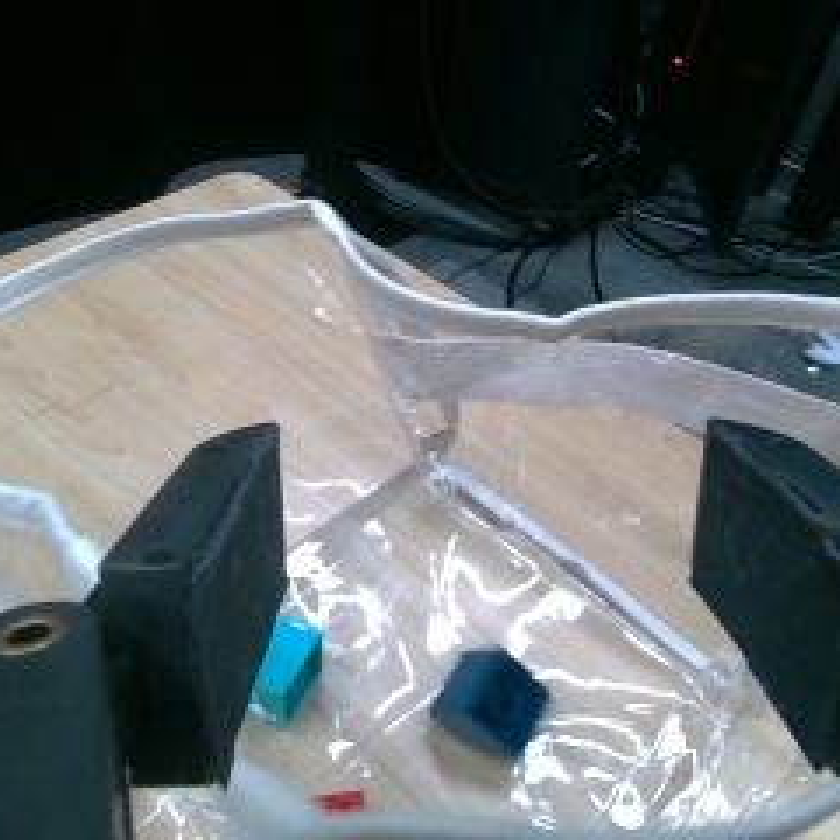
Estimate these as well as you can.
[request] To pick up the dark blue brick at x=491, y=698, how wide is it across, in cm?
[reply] approx. 3.8 cm
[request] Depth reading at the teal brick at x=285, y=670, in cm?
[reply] approx. 29.4 cm
